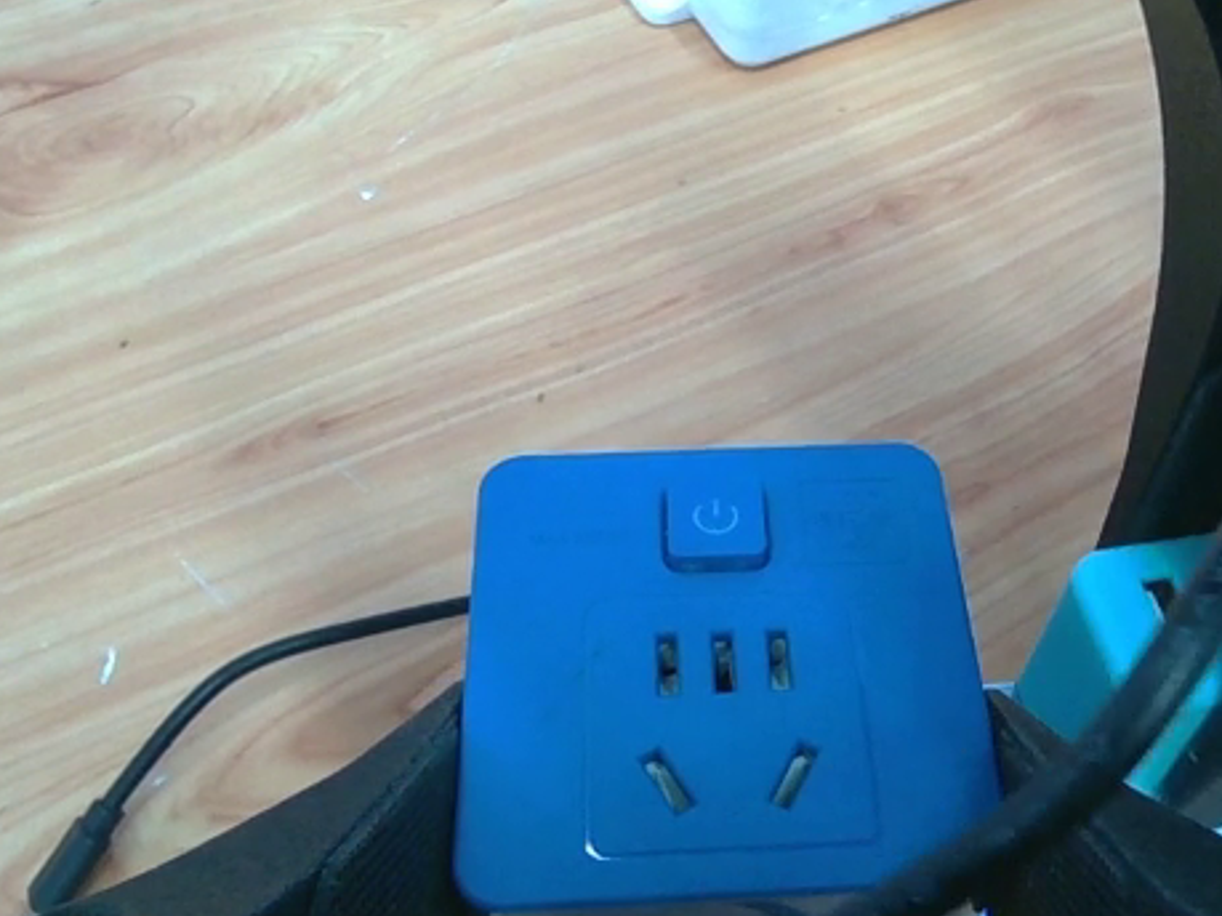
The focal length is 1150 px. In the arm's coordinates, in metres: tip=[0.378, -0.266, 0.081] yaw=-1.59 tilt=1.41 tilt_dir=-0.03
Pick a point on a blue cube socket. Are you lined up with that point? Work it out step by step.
Blue cube socket: at (722, 704)
Spot straight below the gripper: (741, 711)
Error right in the image: about -0.004 m
Error up in the image: about -0.009 m
Image right, in the arm's axes = (cos(yaw), sin(yaw)) = (cos(-1.59), sin(-1.59)) = (-0.019, -1.000)
Image up, in the arm's axes = (-sin(yaw), cos(yaw)) = (1.000, -0.019)
Move = error right * image right + error up * image up = -0.004 * (-0.019, -1.000) + (-0.009) * (1.000, -0.019) = (-0.009, 0.004) m
New position = tip + move = (0.378, -0.266) + (-0.009, 0.004) = (0.369, -0.262) m
Distance to move = sqrt((-0.009)^2 + 0.004^2) = 0.010 m
Lined up (within 0.02 m)? 0.010 < 0.02, so yes
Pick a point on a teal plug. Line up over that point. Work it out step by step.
Teal plug: at (1122, 589)
Spot straight below the gripper: (741, 711)
Error right in the image: about 0.050 m
Error up in the image: about 0.016 m
Image right, in the arm's axes = (cos(yaw), sin(yaw)) = (cos(-1.59), sin(-1.59)) = (-0.019, -1.000)
Image up, in the arm's axes = (-sin(yaw), cos(yaw)) = (1.000, -0.019)
Move = error right * image right + error up * image up = 0.050 * (-0.019, -1.000) + 0.016 * (1.000, -0.019) = (0.015, -0.050) m
New position = tip + move = (0.378, -0.266) + (0.015, -0.050) = (0.393, -0.316) m
Distance to move = sqrt(0.015^2 + (-0.050)^2) = 0.052 m
Lined up before the move (within 0.02 m)? 0.052 >= 0.02, so no
